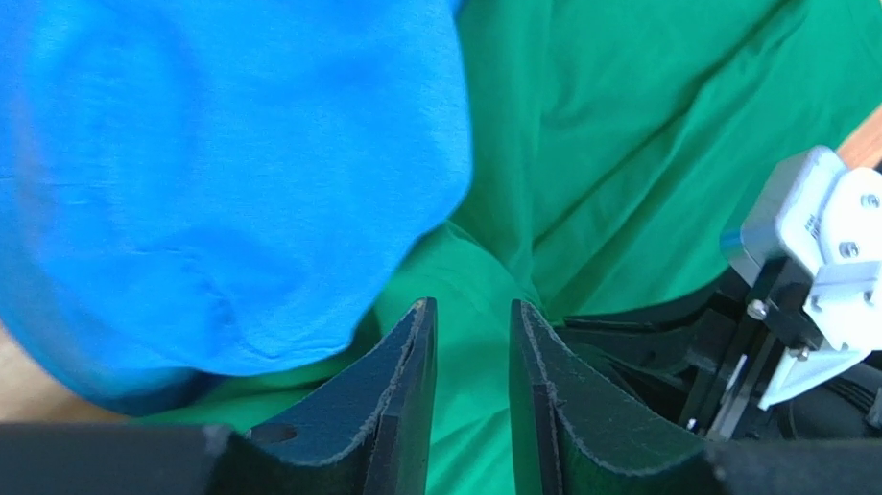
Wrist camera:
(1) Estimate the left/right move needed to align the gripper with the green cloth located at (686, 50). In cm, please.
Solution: 12.3 right
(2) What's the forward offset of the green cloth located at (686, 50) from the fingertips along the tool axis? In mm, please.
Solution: 240
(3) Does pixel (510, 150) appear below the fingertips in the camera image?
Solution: no
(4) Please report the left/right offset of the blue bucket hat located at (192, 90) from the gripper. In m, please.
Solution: 0.109 left
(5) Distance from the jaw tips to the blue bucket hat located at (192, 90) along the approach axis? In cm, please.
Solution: 11.4
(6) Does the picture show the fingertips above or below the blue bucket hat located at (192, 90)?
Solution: below
